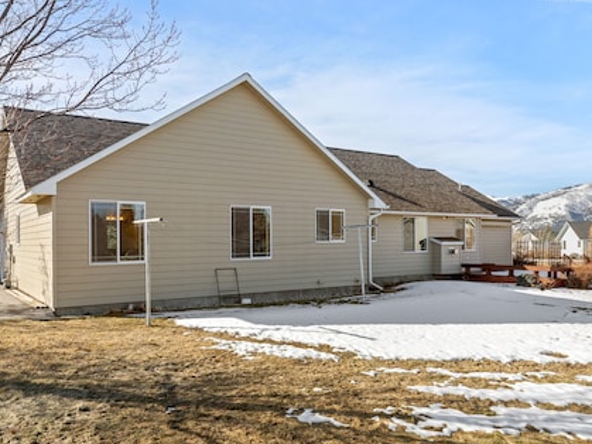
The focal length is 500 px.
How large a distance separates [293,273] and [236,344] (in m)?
6.64

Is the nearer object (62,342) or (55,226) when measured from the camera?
(62,342)

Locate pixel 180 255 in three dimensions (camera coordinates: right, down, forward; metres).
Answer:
(-2.88, 0.82, 12.31)

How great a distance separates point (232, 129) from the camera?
13.3m

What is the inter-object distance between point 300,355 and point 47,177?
7197 millimetres

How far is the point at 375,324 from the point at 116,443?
7058 mm

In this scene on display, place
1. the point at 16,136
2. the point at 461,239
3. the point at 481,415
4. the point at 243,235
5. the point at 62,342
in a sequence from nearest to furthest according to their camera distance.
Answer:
1. the point at 481,415
2. the point at 16,136
3. the point at 62,342
4. the point at 243,235
5. the point at 461,239

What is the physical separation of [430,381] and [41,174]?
9165 millimetres

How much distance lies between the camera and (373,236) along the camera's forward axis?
18.3 metres

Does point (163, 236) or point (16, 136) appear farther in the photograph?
point (163, 236)

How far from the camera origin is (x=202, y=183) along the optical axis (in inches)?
500

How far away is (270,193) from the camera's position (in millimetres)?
14079

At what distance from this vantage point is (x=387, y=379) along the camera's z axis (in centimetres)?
609

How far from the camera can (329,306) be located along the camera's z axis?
13198 millimetres

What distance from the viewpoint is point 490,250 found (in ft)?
76.4

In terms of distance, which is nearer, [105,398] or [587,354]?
[105,398]

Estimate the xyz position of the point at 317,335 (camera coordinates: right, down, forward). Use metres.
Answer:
(0.36, 2.01, 9.02)

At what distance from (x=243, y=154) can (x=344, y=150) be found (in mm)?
10044

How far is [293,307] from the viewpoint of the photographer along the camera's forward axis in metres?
12.8

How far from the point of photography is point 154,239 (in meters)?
11.9

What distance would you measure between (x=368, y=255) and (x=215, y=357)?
10.6m

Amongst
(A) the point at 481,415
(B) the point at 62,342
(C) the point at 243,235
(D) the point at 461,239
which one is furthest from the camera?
(D) the point at 461,239

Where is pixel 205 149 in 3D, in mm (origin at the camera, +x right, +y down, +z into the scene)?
(-2347, -1880, 12802)
